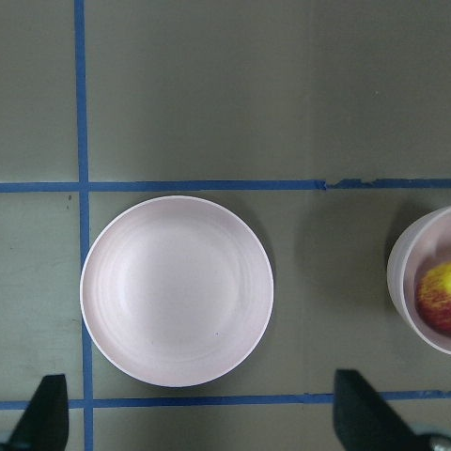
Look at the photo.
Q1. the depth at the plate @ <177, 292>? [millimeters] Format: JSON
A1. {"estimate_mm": 473}

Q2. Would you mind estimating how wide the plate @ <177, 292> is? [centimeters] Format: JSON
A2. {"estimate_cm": 20.0}

